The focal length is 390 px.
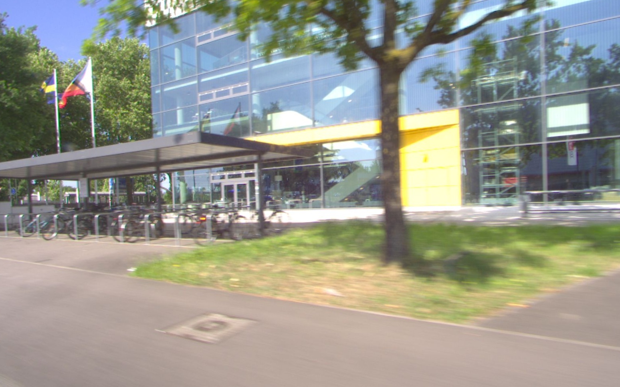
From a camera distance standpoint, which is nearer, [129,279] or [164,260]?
[129,279]

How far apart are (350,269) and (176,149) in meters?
6.09

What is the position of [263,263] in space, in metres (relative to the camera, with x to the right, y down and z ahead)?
(-0.91, 1.32, 7.72)

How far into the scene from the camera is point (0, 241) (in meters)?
13.3

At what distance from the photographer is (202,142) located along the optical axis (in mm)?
8841

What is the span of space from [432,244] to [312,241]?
9.46 ft

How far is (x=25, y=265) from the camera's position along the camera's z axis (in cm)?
848

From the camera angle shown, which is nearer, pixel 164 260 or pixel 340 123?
pixel 164 260

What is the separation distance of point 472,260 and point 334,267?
7.84 ft

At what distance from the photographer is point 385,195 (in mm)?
6749

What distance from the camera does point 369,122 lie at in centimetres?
2381

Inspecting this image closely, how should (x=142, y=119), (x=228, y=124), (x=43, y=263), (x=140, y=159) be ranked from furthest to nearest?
(x=142, y=119) > (x=228, y=124) > (x=140, y=159) > (x=43, y=263)

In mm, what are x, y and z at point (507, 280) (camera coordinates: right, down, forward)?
(2880, 1221, 5673)

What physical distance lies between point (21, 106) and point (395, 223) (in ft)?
72.6

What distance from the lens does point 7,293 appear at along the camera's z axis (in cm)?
601

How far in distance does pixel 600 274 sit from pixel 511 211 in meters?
12.7

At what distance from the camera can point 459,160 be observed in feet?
69.6

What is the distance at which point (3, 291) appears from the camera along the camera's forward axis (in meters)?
6.22

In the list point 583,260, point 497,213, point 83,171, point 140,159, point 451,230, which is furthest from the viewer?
point 497,213

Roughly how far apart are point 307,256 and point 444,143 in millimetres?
16112

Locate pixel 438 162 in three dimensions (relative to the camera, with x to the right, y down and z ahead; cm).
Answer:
(721, -166, 2206)

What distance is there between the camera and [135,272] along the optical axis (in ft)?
23.5

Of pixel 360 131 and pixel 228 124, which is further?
pixel 228 124
